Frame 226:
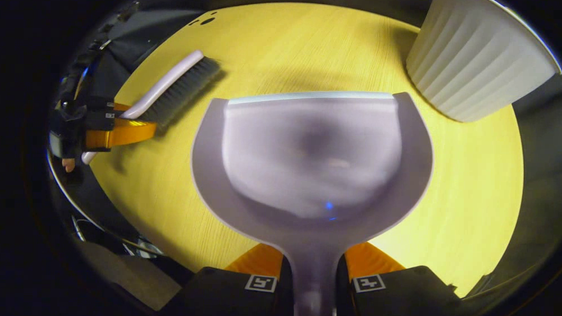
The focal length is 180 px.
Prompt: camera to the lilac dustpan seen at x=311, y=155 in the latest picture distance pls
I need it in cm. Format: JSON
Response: {"value_cm": 16.6}

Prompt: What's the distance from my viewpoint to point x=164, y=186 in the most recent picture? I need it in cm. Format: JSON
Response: {"value_cm": 22.4}

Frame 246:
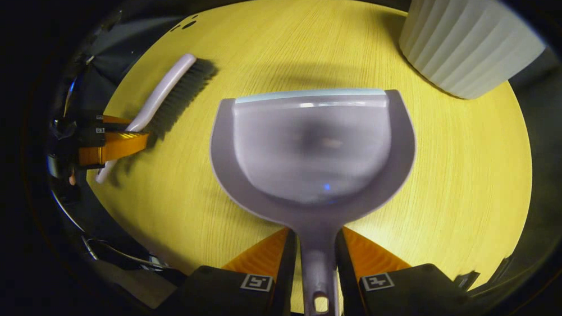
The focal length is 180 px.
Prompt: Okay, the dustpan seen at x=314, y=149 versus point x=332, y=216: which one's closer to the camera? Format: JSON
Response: {"value": "point x=332, y=216"}

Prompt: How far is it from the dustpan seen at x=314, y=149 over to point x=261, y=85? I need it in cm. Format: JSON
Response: {"value_cm": 11.7}

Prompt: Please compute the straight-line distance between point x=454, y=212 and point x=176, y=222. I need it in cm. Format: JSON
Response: {"value_cm": 34.1}

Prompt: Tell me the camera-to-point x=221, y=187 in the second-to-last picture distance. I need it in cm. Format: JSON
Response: {"value_cm": 15.5}

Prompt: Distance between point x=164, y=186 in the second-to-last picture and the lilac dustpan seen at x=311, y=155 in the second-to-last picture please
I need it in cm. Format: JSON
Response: {"value_cm": 22.0}

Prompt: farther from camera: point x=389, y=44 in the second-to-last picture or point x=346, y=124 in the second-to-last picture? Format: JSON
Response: {"value": "point x=389, y=44 in the second-to-last picture"}

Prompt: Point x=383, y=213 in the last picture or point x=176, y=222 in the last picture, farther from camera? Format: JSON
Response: {"value": "point x=176, y=222 in the last picture"}

